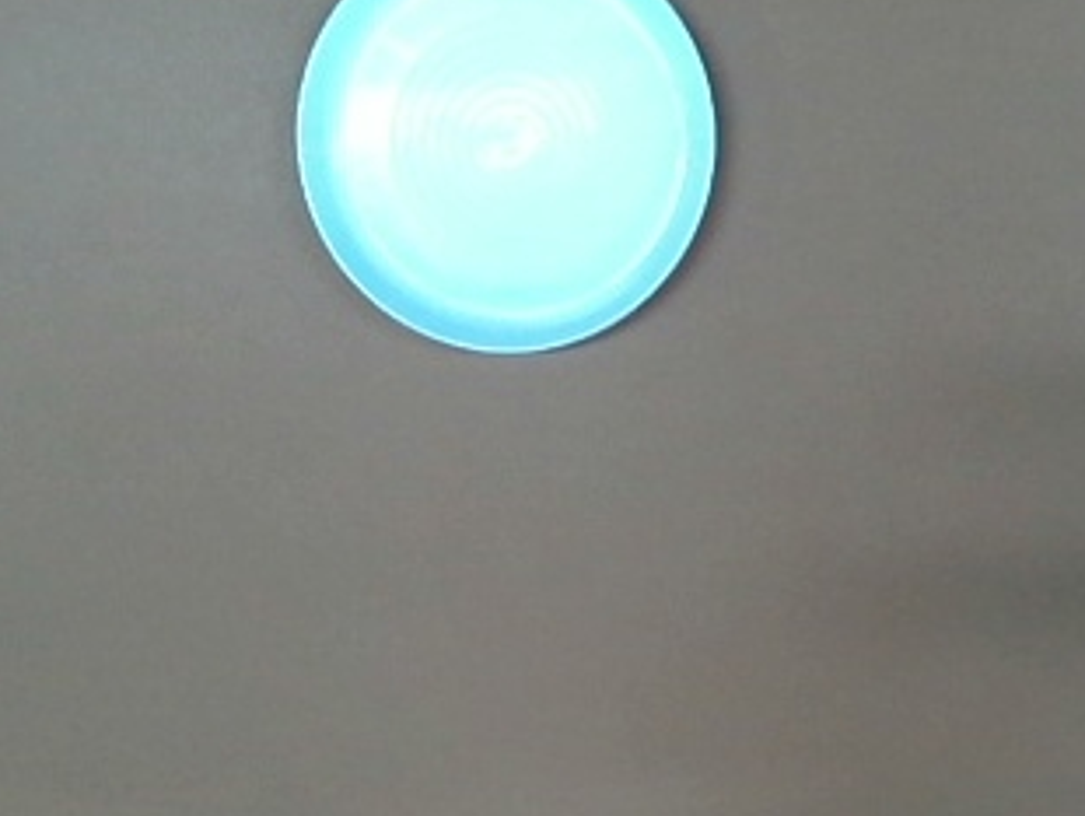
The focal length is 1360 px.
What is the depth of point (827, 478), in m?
0.637
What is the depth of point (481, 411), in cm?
63.7
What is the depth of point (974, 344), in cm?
62.2
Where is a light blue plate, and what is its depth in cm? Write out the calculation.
Pixel: (502, 110)
Edge pixels: (319, 230), (691, 44)
Size in the image = sqrt((691 - 319)**2 + (230 - 44)**2) = 416 px
Actual size ~ 18.5 cm
Distance = focal length * actual size / size in the image = 1360 * 18.5 / 416 = 60.5 cm
